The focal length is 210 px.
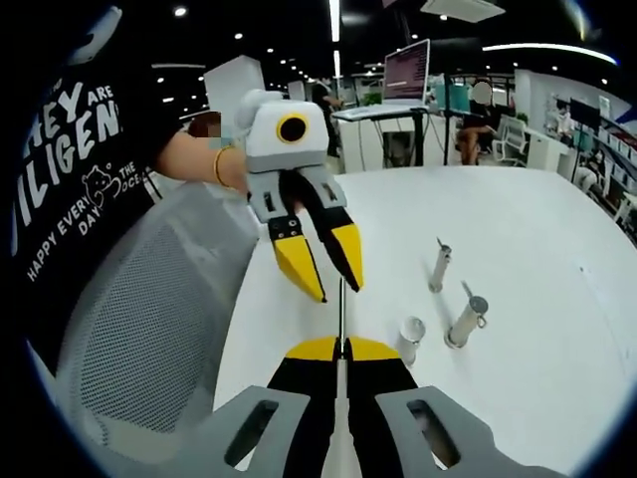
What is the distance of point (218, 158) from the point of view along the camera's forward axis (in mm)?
254

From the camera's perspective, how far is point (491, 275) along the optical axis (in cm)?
22.8

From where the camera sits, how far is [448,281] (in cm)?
23.9

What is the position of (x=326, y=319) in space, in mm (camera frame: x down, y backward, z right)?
(87, -229, -6)

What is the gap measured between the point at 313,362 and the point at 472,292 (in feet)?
0.760

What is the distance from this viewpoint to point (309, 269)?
132mm

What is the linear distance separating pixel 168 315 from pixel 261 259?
0.175 metres

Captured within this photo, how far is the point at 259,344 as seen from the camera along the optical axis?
21.0 centimetres

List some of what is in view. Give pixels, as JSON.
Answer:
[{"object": "mesh office chair", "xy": [140, 330]}, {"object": "thin cotter pin", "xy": [341, 314]}]

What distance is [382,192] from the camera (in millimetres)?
455

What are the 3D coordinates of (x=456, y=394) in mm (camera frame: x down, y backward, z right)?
(141, -131, 115)

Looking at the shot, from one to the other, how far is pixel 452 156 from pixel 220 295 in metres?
2.404

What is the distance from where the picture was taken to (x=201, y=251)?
28.5cm

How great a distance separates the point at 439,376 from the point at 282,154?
0.253 m

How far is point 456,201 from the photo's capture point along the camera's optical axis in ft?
1.269

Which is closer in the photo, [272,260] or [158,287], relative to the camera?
[158,287]

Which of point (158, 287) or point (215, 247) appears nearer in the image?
point (158, 287)

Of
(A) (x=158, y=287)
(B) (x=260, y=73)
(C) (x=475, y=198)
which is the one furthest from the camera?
(B) (x=260, y=73)
